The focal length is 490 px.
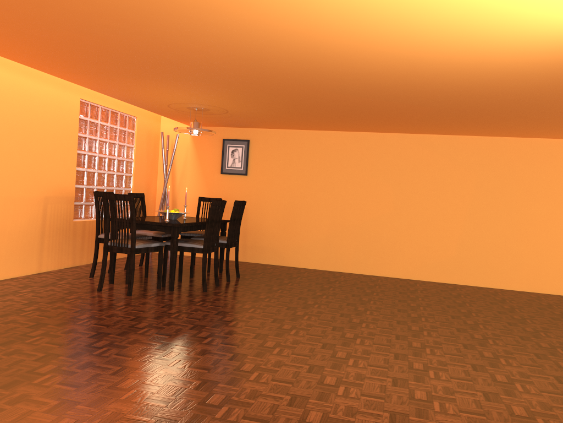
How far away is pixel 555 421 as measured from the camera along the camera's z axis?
2063 mm

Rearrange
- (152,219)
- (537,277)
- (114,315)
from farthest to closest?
(537,277)
(152,219)
(114,315)

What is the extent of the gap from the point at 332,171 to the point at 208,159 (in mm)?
1647

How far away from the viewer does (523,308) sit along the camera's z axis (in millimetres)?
4499

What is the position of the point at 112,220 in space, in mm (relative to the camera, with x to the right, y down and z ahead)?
(-1365, 73, 3937)

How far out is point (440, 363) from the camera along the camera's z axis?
2733mm

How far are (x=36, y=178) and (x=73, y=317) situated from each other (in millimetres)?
1852

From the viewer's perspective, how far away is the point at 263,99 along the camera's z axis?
4319 mm

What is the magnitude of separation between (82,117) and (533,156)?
4884 millimetres

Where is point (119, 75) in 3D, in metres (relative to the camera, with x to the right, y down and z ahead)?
(-1.25, -1.05, 3.76)

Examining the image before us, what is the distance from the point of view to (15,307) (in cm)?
329

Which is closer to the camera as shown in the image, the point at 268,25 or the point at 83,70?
the point at 268,25

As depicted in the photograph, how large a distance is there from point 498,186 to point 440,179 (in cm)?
64

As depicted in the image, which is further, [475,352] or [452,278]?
[452,278]

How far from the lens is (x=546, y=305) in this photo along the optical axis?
4688mm

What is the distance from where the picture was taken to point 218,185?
6357mm

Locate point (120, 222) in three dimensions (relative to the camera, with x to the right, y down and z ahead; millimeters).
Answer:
(-1295, 90, 3911)

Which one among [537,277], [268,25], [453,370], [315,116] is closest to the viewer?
[268,25]

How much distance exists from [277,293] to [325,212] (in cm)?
187

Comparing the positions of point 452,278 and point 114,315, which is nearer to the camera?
point 114,315

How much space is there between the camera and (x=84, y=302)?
11.7 ft

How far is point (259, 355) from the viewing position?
265 cm

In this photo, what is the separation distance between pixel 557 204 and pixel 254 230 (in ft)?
11.5
